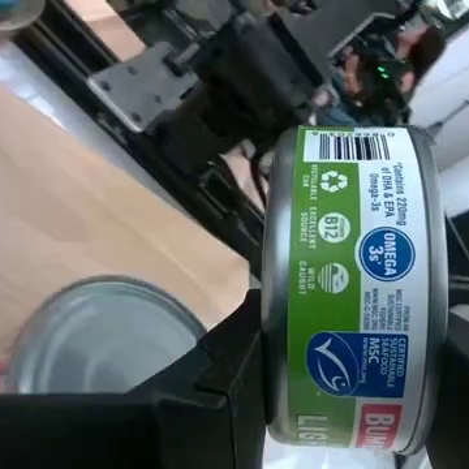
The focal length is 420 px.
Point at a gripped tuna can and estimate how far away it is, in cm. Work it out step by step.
Location: (356, 235)
Edges: (263, 288), (446, 291)
Span in the image = sqrt((446 - 263)^2 + (291 - 288)^2) = 183 px
Physical span: about 3.4 cm
Distance from the camera = focal length * physical span / span in the image = 420 * 3.4 / 183 = 7.8 cm
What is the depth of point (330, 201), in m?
0.084
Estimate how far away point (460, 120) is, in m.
3.830
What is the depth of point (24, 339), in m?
0.114
